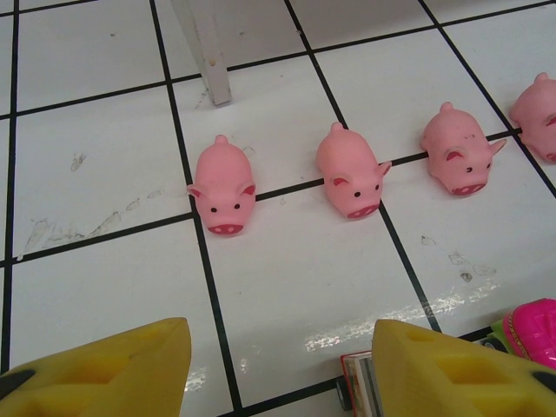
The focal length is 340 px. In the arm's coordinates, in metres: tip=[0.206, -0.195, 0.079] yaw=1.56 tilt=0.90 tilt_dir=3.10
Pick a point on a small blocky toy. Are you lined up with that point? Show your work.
Small blocky toy: at (348, 165)
Where the gripper would land if lowered straight down: (275, 350)
Offset right in the image ≈ 0.036 m
Offset up in the image ≈ 0.085 m
Image right, in the arm's axes = (cos(yaw), sin(yaw)) = (cos(1.56), sin(1.56)) = (0.011, 1.000)
Image up, in the arm's axes = (-sin(yaw), cos(yaw)) = (-1.000, 0.011)
Move = offset right × image right + offset up × image up = 0.036 × (0.011, 1.000) + 0.085 × (-1.000, 0.011) = (-0.085, 0.037) m
New position = tip + move = (0.206, -0.195) + (-0.085, 0.037) = (0.121, -0.158) m
Distance to move = √((-0.085)² + 0.037²) = 0.093 m
Lined up (within 0.02 m)? 0.093 ≥ 0.02, so no
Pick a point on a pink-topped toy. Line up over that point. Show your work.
Pink-topped toy: at (222, 190)
Where the gripper would land if lowered straight down: (275, 350)
Offset right in the image ≈ -0.027 m
Offset up in the image ≈ 0.071 m
Image right, in the arm's axes = (cos(yaw), sin(yaw)) = (cos(1.56), sin(1.56)) = (0.011, 1.000)
Image up, in the arm's axes = (-sin(yaw), cos(yaw)) = (-1.000, 0.011)
Move = offset right × image right + offset up × image up = -0.027 × (0.011, 1.000) + 0.071 × (-1.000, 0.011) = (-0.071, -0.026) m
New position = tip + move = (0.206, -0.195) + (-0.071, -0.026) = (0.135, -0.221) m
Distance to move = √((-0.071)² + (-0.026)²) = 0.076 m
Already lined up (within 0.02 m)? 0.076 ≥ 0.02, so no
